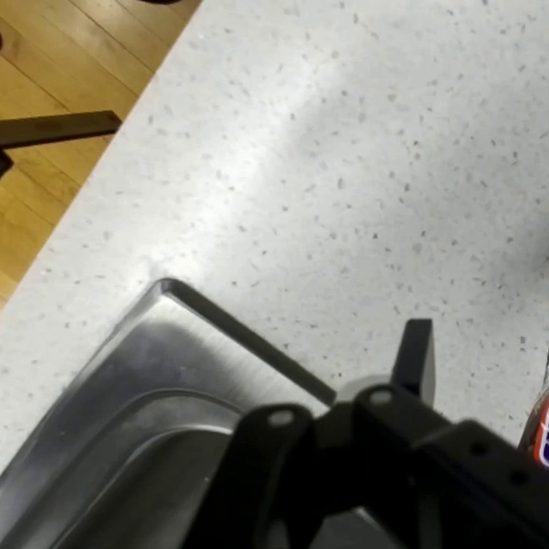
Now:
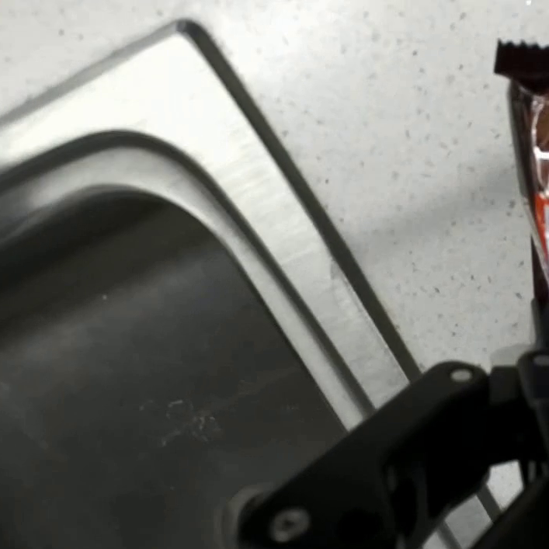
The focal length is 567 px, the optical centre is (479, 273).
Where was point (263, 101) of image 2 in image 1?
[256, 324]
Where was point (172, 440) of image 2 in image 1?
out of view
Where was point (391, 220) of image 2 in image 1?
hidden
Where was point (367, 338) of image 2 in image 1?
hidden
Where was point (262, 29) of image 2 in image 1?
[230, 265]
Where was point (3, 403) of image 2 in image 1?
out of view
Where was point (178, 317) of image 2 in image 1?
hidden
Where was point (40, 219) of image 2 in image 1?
[113, 477]
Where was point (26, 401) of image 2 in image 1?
out of view
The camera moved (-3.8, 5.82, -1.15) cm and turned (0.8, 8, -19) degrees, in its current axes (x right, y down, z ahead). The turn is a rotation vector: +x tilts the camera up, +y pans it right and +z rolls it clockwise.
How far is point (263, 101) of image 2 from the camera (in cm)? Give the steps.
Match in image 1: (256, 324)
Lens distortion: small
Without the rotation = (256, 324) rotated by (-0.8, -8, 19) degrees = (154, 241)
Disparity in y = 241 − 101 = 140 px
Pixels from centre = 241 − 273 = -32 px
Depth = (focal length × move down − pixels from centre × move ahead) ÷ disparity = (567 × 5.82 − (-32) × (-1.15)) ÷ 140 = (3299.94 − 36.8) ÷ 140 = 3263.14 ÷ 140 = 23.3 cm
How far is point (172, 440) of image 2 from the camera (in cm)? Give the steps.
Match in image 1: out of view, so can't triangulate
Depth by eye ≈ 44.5 cm
